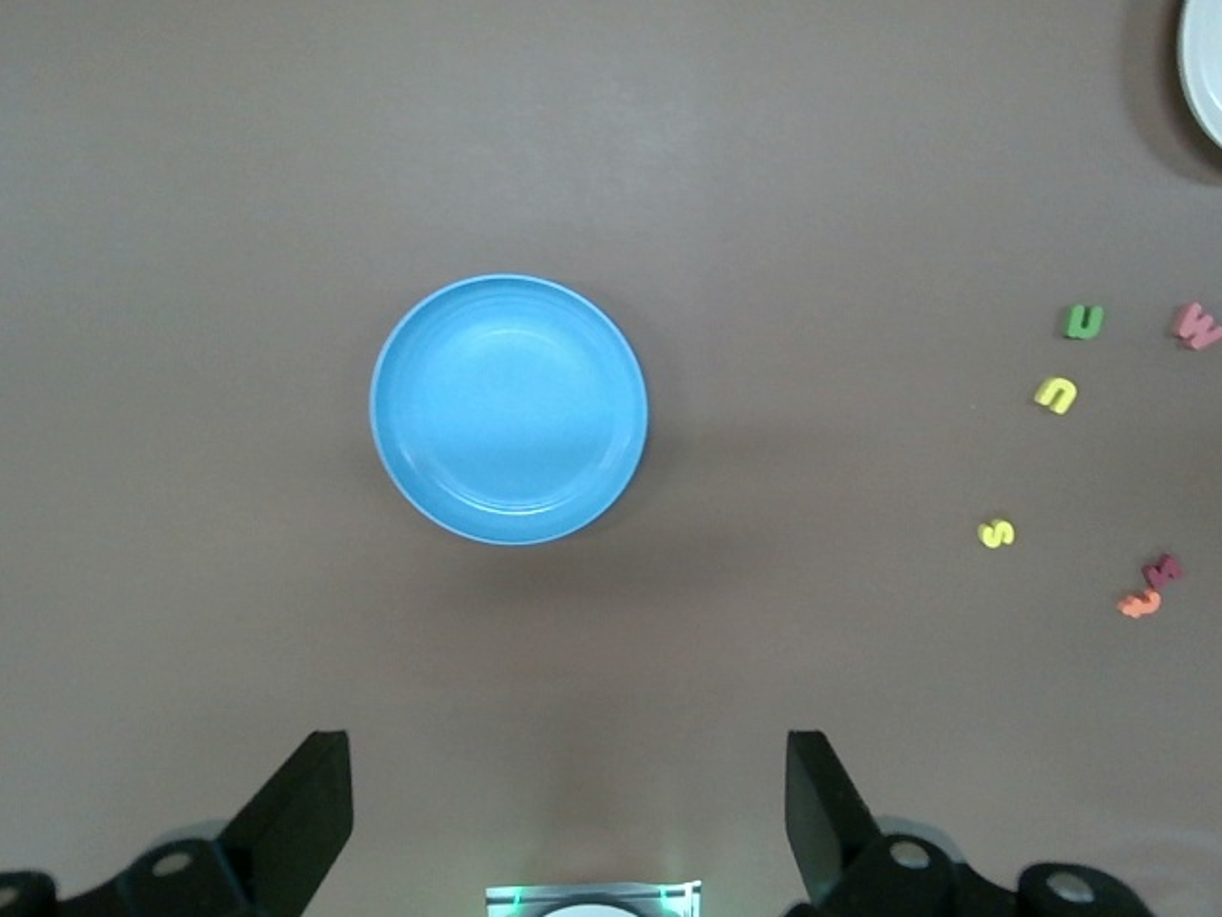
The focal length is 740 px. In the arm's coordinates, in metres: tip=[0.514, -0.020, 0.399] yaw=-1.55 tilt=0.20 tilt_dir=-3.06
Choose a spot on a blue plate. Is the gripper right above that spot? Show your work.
Blue plate: at (506, 396)
Going straight down, the gripper lands at: (595, 401)
Gap right in the picture ≈ -0.064 m
Gap up in the picture ≈ 0.005 m
Picture right, in the arm's axes = (cos(yaw), sin(yaw)) = (cos(-1.55), sin(-1.55)) = (0.021, -1.000)
Picture up, in the arm's axes = (-sin(yaw), cos(yaw)) = (1.000, 0.021)
Move = gap right · picture right + gap up · picture up = -0.064 · (0.021, -1.000) + 0.005 · (1.000, 0.021) = (0.004, 0.064) m
Goal = tip + move = (0.514, -0.020) + (0.004, 0.064) = (0.518, 0.044) m
Length of the move = √(0.004² + 0.064²) = 0.064 m
Lined up (within 0.02 m)? 0.064 ≥ 0.02, so no
